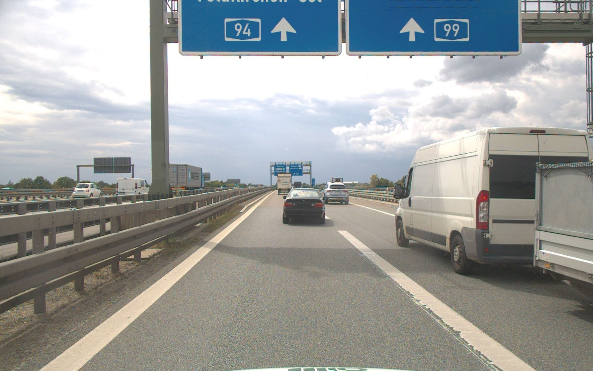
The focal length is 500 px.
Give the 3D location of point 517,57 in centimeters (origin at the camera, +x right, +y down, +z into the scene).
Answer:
(651, -359, 1504)

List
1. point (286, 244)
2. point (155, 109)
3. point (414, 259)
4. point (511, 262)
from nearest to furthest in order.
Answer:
1. point (511, 262)
2. point (414, 259)
3. point (286, 244)
4. point (155, 109)

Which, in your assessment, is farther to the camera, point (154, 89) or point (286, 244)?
point (154, 89)

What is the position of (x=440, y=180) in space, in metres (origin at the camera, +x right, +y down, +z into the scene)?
(2.78, -0.05, 9.99)

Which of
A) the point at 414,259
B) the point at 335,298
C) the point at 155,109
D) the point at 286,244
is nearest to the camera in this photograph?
the point at 335,298

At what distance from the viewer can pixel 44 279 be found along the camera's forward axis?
17.5ft

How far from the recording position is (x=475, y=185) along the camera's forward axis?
821cm

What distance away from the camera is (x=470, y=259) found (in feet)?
27.2

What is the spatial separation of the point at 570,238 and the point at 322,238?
8889 millimetres

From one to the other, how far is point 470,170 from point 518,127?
1.21 meters

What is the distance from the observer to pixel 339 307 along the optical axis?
6278mm

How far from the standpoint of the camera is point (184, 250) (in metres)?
11.5

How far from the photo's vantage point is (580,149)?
7.50 metres

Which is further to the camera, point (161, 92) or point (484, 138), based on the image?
point (161, 92)

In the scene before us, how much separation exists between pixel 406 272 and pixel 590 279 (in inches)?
145

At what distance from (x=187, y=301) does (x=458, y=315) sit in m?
3.44

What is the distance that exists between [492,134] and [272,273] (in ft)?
13.8

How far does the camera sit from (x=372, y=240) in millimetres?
13904

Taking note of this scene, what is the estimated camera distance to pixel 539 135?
7.48 m

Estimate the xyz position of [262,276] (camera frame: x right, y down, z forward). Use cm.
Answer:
(-65, 149, 835)

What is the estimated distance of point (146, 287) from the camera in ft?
24.4

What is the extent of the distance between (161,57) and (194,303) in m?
10.3
